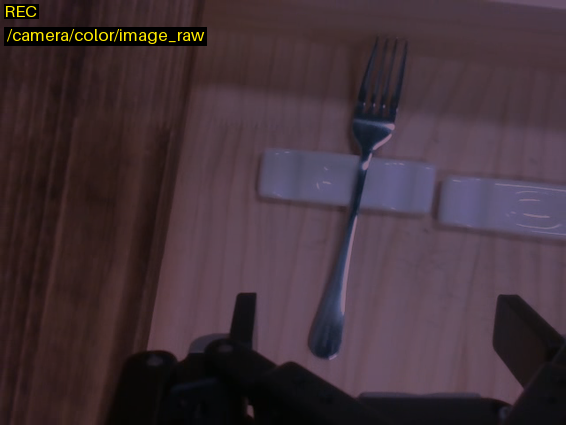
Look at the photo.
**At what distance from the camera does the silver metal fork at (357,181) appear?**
35.1 centimeters

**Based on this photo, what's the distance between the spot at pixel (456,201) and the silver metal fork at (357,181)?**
6.5 centimeters

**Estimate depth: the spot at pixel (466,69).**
35.6 centimeters

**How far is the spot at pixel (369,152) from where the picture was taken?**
35.2 centimeters

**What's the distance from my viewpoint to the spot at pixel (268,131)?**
37.1 centimeters

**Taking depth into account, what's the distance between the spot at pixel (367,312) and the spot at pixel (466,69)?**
17.4 centimeters

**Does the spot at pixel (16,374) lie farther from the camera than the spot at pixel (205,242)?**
nope

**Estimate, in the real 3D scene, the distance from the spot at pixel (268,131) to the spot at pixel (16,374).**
21.0 centimeters

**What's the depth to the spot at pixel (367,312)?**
35.9 centimeters

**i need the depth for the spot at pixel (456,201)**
34.7 centimeters

